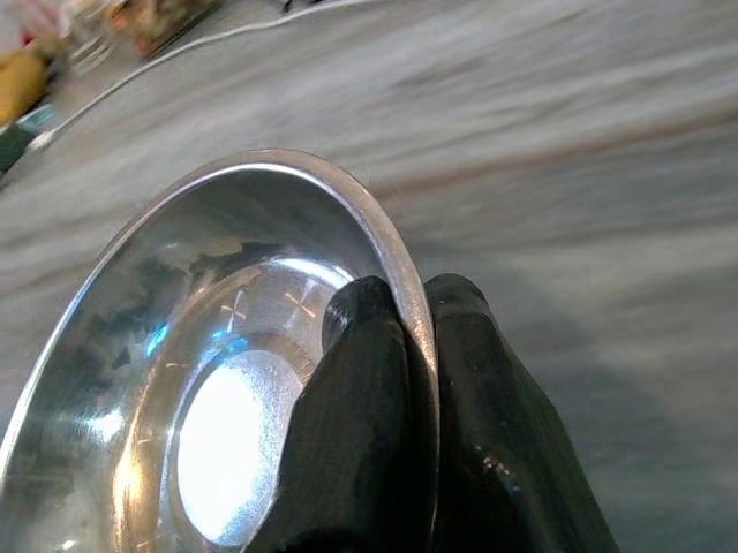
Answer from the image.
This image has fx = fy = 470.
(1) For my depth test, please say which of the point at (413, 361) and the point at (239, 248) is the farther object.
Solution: The point at (239, 248).
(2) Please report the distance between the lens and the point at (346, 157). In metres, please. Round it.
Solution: 0.17 m.
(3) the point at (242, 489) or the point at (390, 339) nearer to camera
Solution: The point at (390, 339).
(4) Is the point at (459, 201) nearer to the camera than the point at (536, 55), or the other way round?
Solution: The point at (459, 201).
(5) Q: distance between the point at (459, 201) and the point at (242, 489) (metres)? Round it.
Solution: 0.10 m.
